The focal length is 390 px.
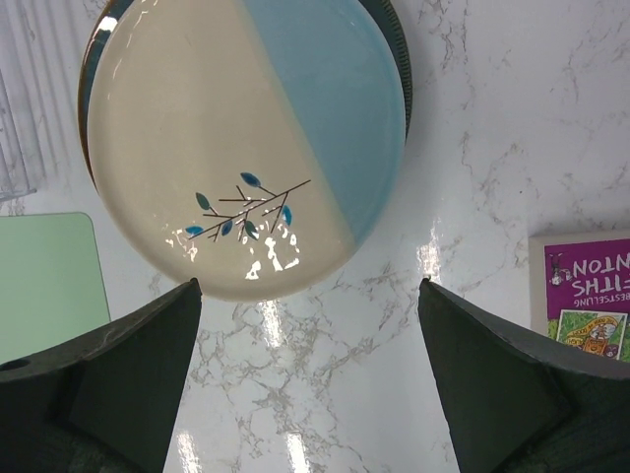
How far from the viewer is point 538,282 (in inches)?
9.79

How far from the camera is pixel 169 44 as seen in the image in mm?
242

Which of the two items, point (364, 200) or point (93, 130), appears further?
point (93, 130)

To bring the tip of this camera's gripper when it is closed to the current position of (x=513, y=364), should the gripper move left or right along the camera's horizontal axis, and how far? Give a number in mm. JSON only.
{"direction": "right", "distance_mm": 44}

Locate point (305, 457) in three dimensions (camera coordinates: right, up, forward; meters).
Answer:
(-0.007, -0.192, 0.332)

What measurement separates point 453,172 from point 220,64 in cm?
16.7

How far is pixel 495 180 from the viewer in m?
0.257

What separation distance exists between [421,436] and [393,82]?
267mm

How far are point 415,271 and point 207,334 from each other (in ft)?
0.590

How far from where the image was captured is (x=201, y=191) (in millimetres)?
251

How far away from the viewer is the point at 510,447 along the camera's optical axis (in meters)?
0.081

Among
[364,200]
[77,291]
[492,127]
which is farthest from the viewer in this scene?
[77,291]

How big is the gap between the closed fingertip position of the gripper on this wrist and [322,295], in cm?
15.1

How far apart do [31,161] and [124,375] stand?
0.320 metres

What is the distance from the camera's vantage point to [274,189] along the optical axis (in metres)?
0.240

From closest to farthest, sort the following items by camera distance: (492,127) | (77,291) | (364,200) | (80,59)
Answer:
(364,200) < (492,127) < (80,59) < (77,291)

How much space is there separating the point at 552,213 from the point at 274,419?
270 mm

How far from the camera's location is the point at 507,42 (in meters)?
0.240

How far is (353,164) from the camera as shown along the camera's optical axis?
22.6cm

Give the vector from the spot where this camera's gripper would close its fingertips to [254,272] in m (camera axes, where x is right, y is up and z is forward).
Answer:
(-0.036, -0.002, 0.100)

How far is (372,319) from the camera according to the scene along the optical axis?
294 millimetres

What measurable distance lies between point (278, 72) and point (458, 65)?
0.383ft

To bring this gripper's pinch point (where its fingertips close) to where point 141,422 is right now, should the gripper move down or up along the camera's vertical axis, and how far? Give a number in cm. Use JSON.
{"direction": "down", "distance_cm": 2.7}

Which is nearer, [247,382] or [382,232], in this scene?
[382,232]

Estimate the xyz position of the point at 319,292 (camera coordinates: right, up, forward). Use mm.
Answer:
(5, -42, 298)

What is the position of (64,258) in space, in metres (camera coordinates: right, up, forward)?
(-0.219, -0.019, 0.336)

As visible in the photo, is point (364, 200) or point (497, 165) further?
point (497, 165)
